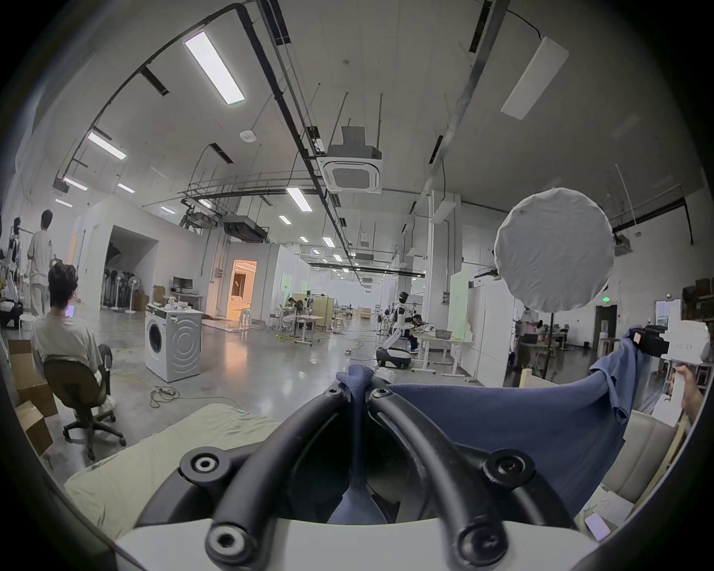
**Question:** I'm trying to tell which is farther from the camera, the point at (430, 351) or the point at (424, 348). Answer in a sentence.
**Answer:** For the point at (430, 351) versus the point at (424, 348), the deeper object is the point at (430, 351).

**Question:** Work out how far the point at (277, 135) is from the camera's viewpoint. In cm, please. Answer in a sentence.
**Answer:** The point at (277, 135) has a depth from the camera of 433 cm.

**Question:** depth from camera for the point at (459, 378)
In cm, please. Answer in a sentence.
**Answer:** The point at (459, 378) sits 344 cm from the camera.

**Question:** What is the depth value of the point at (246, 153), in cm? Answer in a sentence.
**Answer:** The camera sees the point at (246, 153) at a depth of 496 cm.

**Question:** The point at (430, 351) to the point at (459, 378), how far, in cm? Answer in a sentence.
**Answer:** The point at (459, 378) lies at a distance from the point at (430, 351) of about 231 cm.

**Question:** From where this photo was taken, how far away is the point at (394, 216), in cm? Answer in a sentence.
**Answer:** The point at (394, 216) has a depth from the camera of 810 cm.

